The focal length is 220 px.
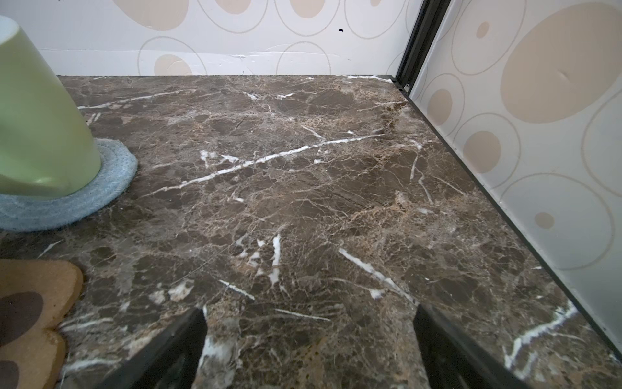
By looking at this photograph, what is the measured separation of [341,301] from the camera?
0.532 ft

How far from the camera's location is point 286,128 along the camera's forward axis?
0.28m

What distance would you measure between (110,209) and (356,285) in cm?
21.7

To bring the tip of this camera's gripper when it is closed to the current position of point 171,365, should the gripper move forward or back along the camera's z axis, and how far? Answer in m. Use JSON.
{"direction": "back", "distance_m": 0.021}

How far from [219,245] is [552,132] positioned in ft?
1.18

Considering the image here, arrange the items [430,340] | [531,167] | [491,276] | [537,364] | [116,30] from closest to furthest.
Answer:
[430,340] < [537,364] < [491,276] < [531,167] < [116,30]

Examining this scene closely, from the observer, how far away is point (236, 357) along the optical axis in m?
0.14

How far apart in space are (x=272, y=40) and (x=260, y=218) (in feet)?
1.02

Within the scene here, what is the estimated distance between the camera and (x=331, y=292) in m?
0.17

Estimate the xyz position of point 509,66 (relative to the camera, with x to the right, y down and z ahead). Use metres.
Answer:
(0.249, -0.148, 0.272)

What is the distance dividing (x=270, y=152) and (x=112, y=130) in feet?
0.59

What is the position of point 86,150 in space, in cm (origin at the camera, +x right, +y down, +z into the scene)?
(-18.6, -3.3, 18.0)

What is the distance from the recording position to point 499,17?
0.916ft

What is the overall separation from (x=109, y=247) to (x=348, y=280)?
0.19 m

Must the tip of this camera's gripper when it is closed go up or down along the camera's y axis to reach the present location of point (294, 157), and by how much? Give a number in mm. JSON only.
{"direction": "up", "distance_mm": 88}

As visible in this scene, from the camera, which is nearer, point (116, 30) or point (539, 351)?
point (539, 351)

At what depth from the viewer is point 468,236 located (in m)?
0.21

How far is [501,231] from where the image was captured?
21.1 cm

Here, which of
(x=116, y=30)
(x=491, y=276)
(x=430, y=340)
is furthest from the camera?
(x=116, y=30)

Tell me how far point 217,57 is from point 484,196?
0.43m

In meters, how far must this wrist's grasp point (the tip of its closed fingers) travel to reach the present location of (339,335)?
0.07

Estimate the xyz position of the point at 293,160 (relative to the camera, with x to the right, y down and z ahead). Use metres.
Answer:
(-0.020, -0.034, 0.245)

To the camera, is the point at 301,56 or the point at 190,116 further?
the point at 301,56

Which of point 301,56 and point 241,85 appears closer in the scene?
point 241,85

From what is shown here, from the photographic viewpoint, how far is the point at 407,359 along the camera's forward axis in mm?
144

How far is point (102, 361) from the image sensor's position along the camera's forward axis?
12.9cm

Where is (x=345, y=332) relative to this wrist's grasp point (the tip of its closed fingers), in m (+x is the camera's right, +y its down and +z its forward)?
(0.025, 0.039, 0.056)
